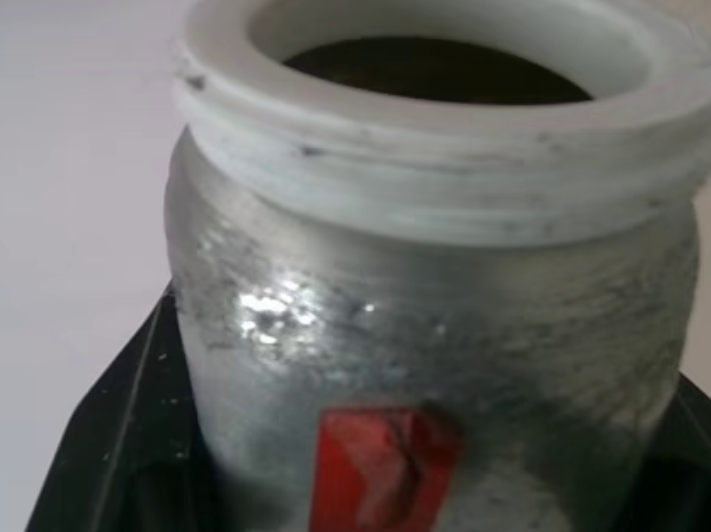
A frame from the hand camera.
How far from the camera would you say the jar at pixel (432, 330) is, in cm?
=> 5.3 centimetres or so.
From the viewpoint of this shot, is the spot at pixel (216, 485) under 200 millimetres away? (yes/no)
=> yes
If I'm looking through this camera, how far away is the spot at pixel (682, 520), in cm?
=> Around 6.6 centimetres.
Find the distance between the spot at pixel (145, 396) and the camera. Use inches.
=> About 2.5 inches.
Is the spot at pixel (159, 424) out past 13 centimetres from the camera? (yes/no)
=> no
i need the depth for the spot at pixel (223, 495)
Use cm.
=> 6.3 centimetres.
